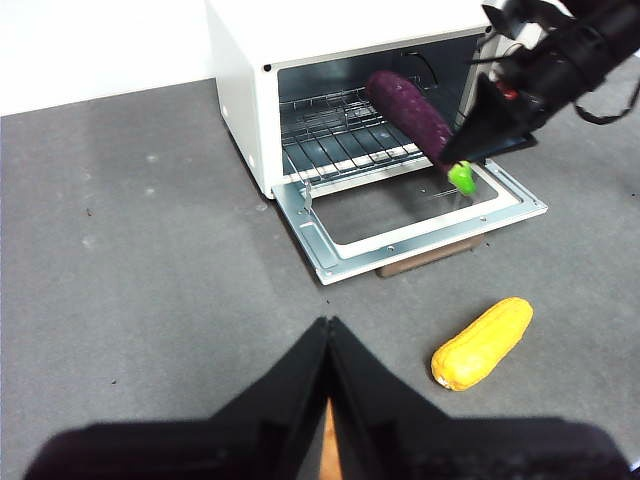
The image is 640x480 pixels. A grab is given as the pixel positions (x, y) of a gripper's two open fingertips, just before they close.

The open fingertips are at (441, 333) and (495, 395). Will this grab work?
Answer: Yes

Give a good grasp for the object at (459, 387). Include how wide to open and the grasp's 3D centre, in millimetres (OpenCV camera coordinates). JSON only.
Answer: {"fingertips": [[458, 325], [509, 371]], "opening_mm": 62, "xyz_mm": [152, 105, 446]}

